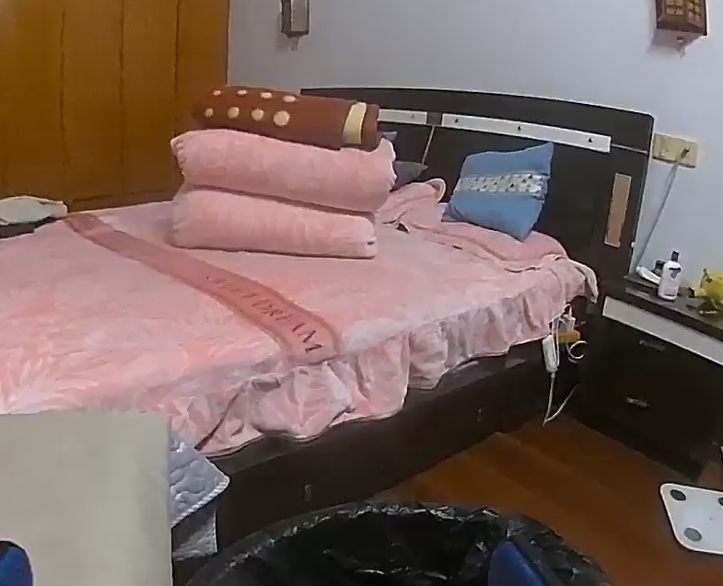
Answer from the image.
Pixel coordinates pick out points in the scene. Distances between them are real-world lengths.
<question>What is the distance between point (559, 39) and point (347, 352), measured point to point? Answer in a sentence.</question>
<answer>Measured in 3D, the distance from point (559, 39) to point (347, 352) is 1.69 metres.</answer>
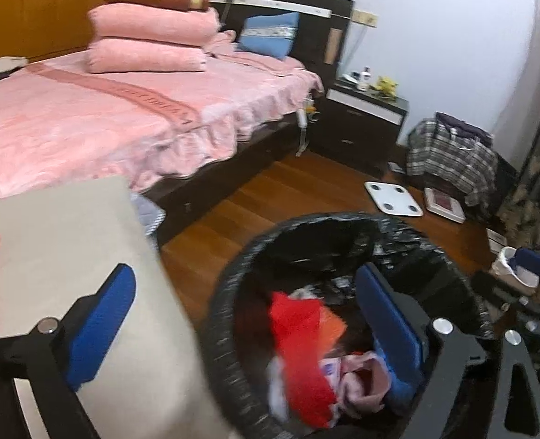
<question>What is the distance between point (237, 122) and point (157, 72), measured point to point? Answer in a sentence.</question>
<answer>Measured in 3D, the distance from point (237, 122) to point (157, 72) is 0.52 metres.</answer>
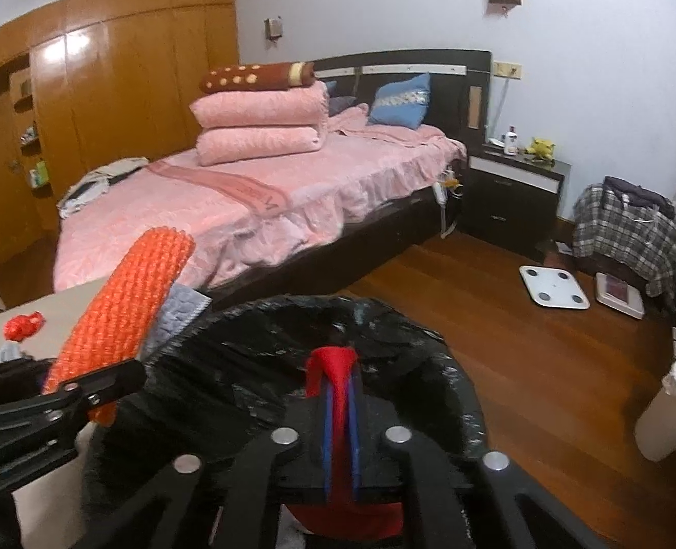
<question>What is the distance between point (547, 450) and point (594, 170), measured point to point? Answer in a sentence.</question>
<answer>Measured in 3D, the distance from point (547, 450) to point (594, 170) is 1.45 metres.</answer>
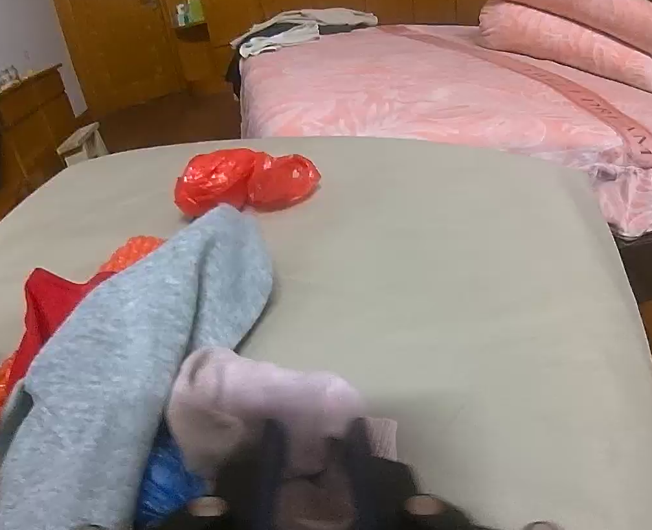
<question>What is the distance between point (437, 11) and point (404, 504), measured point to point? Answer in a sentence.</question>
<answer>Measured in 3D, the distance from point (437, 11) to point (404, 504) is 3.58 metres.</answer>
